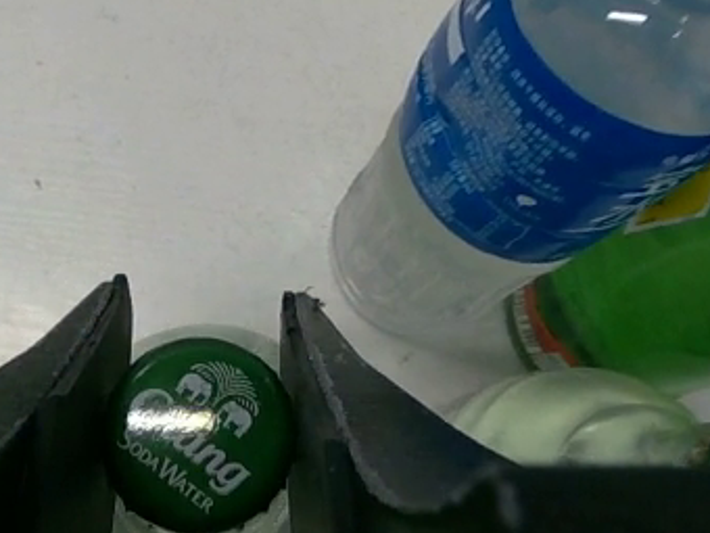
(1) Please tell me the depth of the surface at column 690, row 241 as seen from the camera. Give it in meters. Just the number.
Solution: 0.219
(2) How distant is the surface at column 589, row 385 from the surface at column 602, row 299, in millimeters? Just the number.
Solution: 71
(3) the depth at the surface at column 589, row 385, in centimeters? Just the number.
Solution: 18.8
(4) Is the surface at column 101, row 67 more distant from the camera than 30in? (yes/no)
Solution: no
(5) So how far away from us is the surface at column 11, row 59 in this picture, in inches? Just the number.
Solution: 11.8
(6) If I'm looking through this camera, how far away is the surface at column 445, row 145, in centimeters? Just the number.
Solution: 19.9
